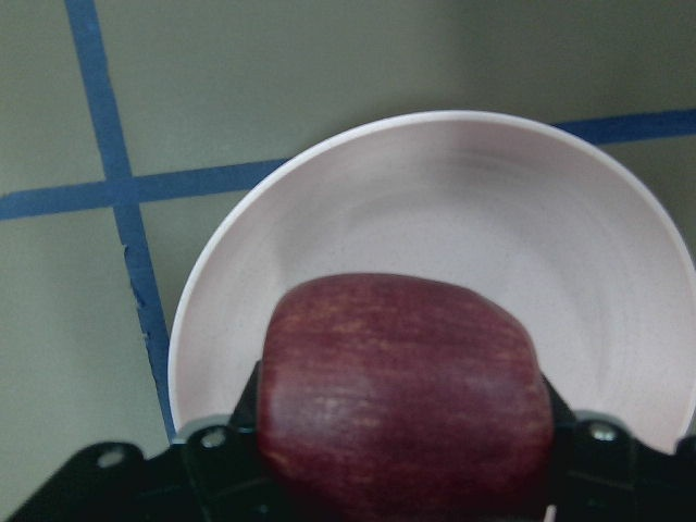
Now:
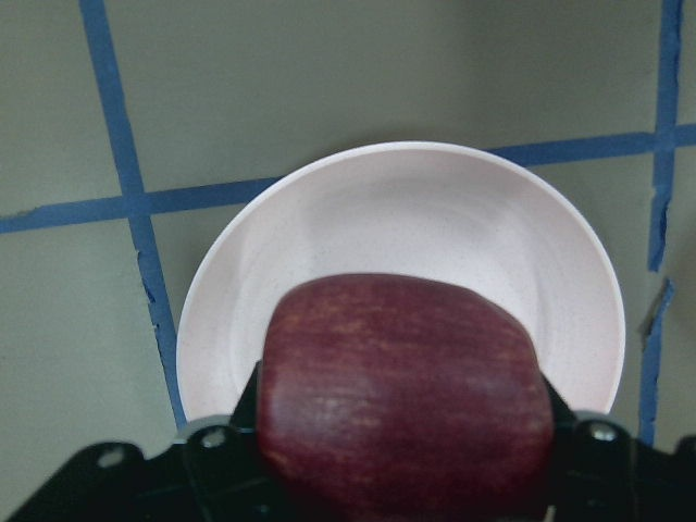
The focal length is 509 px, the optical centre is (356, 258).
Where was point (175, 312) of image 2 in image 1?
[168, 316]
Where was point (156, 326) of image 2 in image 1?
[146, 335]
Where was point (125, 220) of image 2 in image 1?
[109, 209]
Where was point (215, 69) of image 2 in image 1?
[215, 28]
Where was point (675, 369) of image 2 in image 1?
out of view
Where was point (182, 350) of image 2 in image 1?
[174, 364]
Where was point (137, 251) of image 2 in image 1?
[124, 246]
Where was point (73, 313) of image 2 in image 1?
[50, 319]
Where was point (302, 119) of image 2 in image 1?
[318, 88]
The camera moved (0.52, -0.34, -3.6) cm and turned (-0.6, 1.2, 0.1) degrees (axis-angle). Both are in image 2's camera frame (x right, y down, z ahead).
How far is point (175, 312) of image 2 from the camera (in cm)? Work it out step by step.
Match in image 1: (168, 316)
Lens distortion: small
With the camera's turn undone = (168, 316) rotated by (0.6, -1.2, -0.1) degrees = (156, 311)
Disparity in x = 156 - 175 = -19 px
Pixels from centre = 156 - 356 = -200 px
Depth = (focal length * move right - pixels from centre * move ahead) / disparity = (509 * 0.52 - (-200) * (-3.6)) / (-19) = (264.68 - 720) / (-19) = -455.32 / (-19) = 24.0 cm
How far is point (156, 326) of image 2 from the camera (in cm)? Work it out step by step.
Match in image 1: (146, 335)
Lens distortion: small
With the camera's turn undone = (146, 335) rotated by (0.6, -1.2, -0.1) degrees = (134, 331)
Disparity in x = 134 - 156 = -22 px
Pixels from centre = 134 - 356 = -222 px
Depth = (focal length * move right - pixels from centre * move ahead) / disparity = (509 * 0.52 - (-222) * (-3.6)) / (-22) = (264.68 - 799.2) / (-22) = -534.52 / (-22) = 24.3 cm
